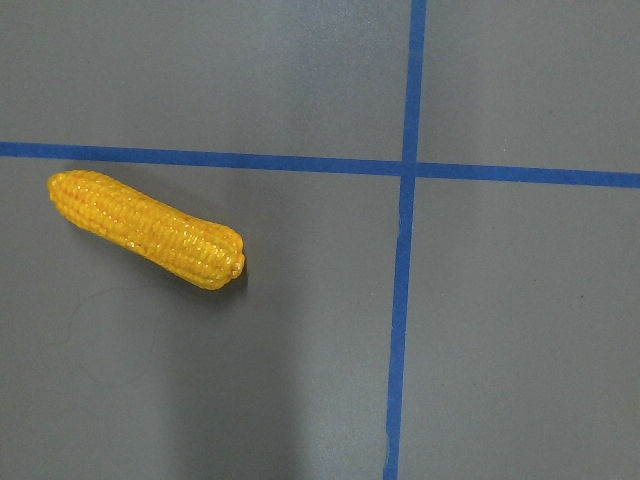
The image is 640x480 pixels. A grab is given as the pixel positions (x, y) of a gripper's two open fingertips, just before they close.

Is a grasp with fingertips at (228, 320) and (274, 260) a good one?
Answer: No

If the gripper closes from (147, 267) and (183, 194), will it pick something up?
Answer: Yes

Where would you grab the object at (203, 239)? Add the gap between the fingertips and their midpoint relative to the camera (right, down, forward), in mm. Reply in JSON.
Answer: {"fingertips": [[137, 264], [169, 185]], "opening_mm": 57, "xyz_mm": [-110, -9, 306]}

